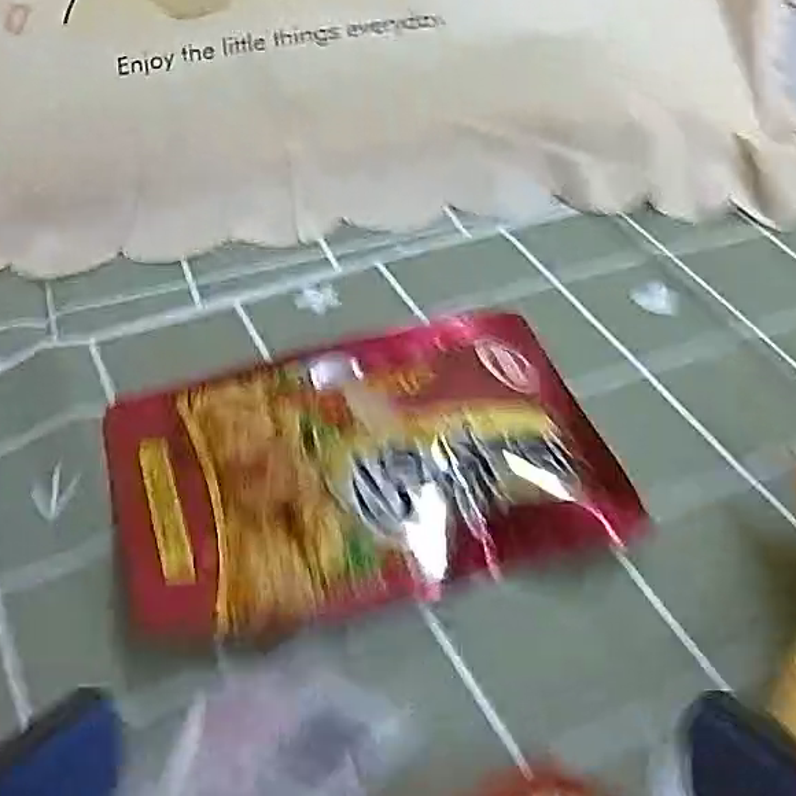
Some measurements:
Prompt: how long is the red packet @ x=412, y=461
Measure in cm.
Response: 12.7

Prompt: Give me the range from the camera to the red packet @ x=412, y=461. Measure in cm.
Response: 25.8

